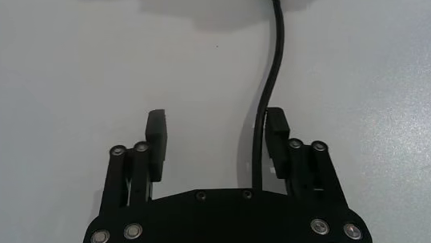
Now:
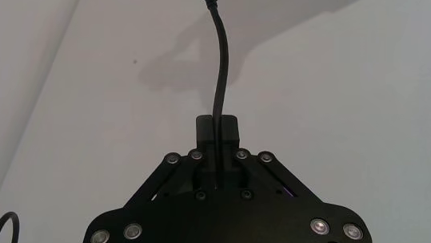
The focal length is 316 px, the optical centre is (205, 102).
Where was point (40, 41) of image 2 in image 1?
out of view
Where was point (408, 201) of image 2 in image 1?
hidden
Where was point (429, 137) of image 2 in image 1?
[367, 140]
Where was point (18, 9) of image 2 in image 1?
out of view
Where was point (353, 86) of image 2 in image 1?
[306, 65]
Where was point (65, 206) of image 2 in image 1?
out of view
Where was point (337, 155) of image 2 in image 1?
hidden
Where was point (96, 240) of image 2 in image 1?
on the gripper
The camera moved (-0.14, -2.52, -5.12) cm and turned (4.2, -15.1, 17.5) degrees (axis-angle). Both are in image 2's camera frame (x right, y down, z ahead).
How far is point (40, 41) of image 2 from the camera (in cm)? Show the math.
In image 1: out of view, so can't triangulate
Depth by eye ~ 47.3 cm
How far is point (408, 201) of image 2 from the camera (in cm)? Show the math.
In image 1: hidden, so can't triangulate
Depth by eye ~ 20.1 cm
